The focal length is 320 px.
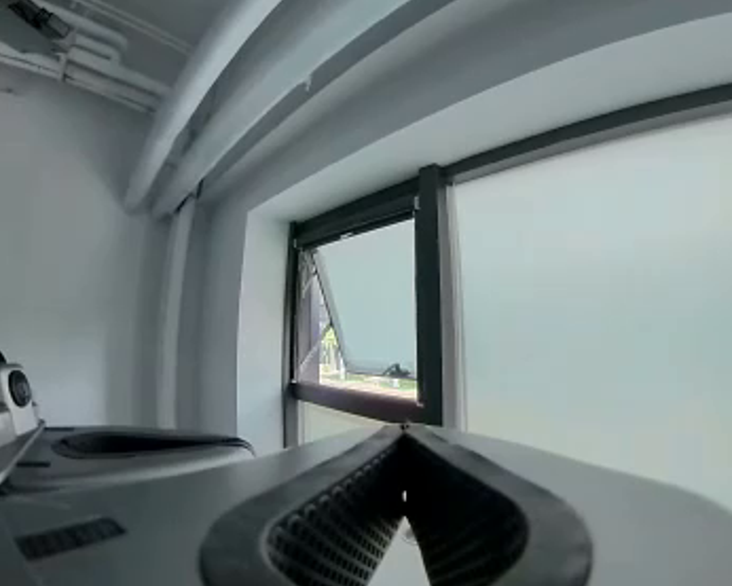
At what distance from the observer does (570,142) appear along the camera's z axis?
74.9 cm

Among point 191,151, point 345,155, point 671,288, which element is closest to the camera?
point 671,288

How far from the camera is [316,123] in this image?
1141 millimetres

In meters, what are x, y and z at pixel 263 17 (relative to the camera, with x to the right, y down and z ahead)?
(-0.286, -0.701, 0.652)

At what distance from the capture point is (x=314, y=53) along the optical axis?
75.4 cm

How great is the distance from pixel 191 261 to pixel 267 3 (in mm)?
1708

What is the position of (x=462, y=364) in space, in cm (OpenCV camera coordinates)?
(31.0, 23.8, 100.5)

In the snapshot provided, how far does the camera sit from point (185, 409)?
1.923 meters

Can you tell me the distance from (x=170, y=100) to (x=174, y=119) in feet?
0.242

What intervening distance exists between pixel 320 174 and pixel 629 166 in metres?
1.003

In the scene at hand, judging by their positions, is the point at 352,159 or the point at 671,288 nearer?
the point at 671,288

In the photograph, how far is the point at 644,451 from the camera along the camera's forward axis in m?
0.605

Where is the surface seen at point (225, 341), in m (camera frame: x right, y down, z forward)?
(-0.713, 0.250, 1.578)

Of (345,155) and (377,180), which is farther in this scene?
(377,180)

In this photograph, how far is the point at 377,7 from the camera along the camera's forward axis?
598 mm

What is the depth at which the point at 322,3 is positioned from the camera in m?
0.623

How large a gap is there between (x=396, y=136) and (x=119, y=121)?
218.7 centimetres

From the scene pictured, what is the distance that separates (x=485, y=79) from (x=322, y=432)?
1546 mm

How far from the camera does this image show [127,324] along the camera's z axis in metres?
1.895

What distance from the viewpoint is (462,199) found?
1.054 metres

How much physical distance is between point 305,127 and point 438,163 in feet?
1.852

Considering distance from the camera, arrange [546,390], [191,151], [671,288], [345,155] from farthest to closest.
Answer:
1. [191,151]
2. [345,155]
3. [546,390]
4. [671,288]

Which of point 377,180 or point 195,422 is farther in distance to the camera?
point 195,422
